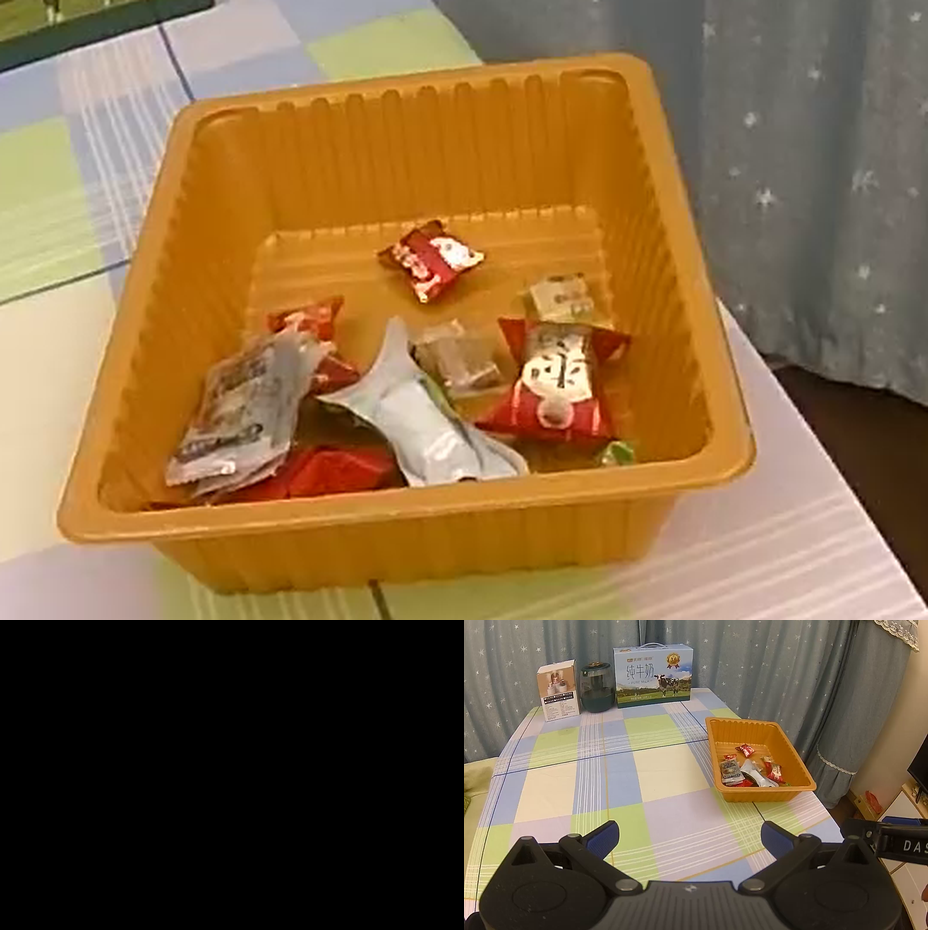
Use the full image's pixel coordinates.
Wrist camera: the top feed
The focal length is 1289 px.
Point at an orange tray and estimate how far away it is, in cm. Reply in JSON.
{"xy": [201, 202], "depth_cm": 54.6}
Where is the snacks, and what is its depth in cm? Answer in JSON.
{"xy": [409, 389], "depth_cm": 46.8}
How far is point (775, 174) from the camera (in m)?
1.349
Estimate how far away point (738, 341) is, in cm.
50.3
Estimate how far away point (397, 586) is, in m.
0.439
